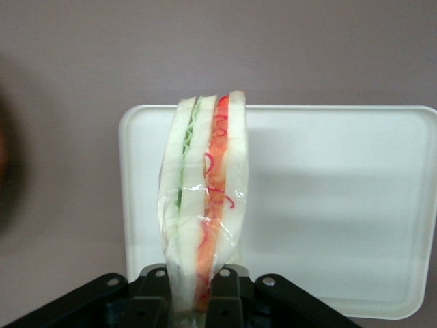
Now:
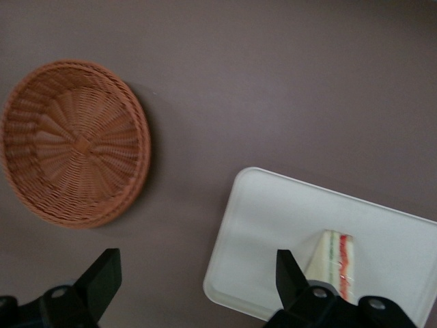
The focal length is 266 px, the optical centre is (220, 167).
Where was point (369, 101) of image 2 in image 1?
out of view
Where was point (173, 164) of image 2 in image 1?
[40, 139]
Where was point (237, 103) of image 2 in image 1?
[93, 26]
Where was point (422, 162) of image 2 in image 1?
[370, 29]
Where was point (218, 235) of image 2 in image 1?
[129, 215]
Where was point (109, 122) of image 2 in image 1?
out of view
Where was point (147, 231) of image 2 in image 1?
[41, 237]
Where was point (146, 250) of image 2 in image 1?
[49, 262]
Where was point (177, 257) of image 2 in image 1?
[90, 259]
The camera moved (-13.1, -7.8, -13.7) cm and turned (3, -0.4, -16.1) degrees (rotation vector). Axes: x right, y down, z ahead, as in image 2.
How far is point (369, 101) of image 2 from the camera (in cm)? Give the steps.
In image 1: out of view, so can't triangulate
Depth ≈ 43.9 cm
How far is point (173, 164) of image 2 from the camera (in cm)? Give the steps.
In image 1: (40, 139)
Lens distortion: small
With the camera's turn undone = (40, 139) rotated by (-3, 0.4, 16.1) degrees = (57, 105)
Disparity in x = 57 - 173 = -116 px
Pixels from centre = 57 - 220 = -163 px
Depth = (focal length × move right - pixels from centre × move ahead) / disparity = (266 × (-13.1) - (-163) × (-13.7)) / (-116) = (-3484.6 - 2233.1) / (-116) = -5717.7 / (-116) = 49.3 cm
